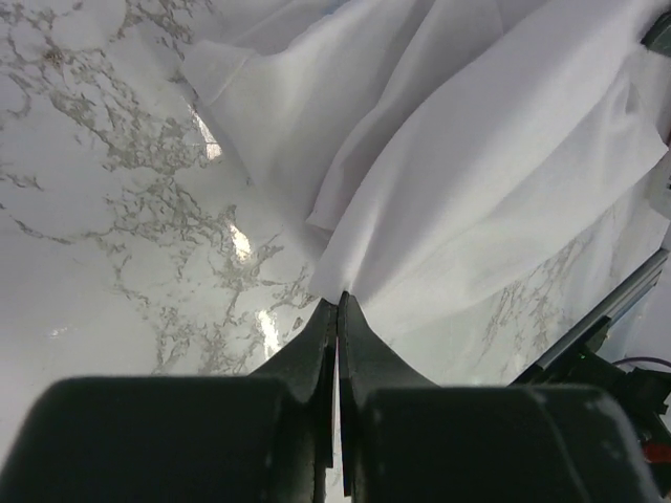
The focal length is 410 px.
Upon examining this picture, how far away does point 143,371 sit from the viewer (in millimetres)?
184

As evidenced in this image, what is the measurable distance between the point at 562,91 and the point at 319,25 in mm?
100

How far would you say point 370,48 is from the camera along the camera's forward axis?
17.8 centimetres

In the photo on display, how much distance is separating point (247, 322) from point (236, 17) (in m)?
0.136

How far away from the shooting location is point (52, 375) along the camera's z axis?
161 mm

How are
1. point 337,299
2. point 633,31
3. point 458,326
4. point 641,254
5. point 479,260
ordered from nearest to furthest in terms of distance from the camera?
point 337,299, point 633,31, point 479,260, point 458,326, point 641,254

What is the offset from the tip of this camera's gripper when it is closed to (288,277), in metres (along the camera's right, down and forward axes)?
(-0.026, -0.006, 0.064)

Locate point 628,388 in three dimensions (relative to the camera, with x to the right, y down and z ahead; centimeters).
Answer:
(37.5, 17.7, 53.2)

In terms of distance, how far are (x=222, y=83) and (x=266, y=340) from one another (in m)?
0.132

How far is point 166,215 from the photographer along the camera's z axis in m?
0.161

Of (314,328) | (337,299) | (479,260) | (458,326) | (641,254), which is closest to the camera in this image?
(314,328)

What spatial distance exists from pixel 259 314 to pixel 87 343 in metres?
0.077

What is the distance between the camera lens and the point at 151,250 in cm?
16.4

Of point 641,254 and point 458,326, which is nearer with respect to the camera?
point 458,326

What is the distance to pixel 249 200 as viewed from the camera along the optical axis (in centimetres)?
18.0

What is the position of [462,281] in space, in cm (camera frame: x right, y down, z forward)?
(6.6, 1.5, 22.4)

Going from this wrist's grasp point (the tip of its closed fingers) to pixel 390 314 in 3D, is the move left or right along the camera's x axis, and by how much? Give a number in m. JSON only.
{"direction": "right", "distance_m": 0.027}

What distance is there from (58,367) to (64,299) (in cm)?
3.1

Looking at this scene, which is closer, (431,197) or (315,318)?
(315,318)

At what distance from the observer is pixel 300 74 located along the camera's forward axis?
160 millimetres

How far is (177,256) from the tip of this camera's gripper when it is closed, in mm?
72

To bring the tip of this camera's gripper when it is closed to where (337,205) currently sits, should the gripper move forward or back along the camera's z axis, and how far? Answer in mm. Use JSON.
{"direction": "forward", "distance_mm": 36}

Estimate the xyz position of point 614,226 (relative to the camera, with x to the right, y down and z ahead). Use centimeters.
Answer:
(33.0, -3.2, 49.2)

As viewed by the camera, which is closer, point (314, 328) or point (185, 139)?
point (314, 328)

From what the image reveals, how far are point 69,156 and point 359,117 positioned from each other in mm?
116

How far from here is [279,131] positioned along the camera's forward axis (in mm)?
169

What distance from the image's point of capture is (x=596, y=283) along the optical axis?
1.781 feet
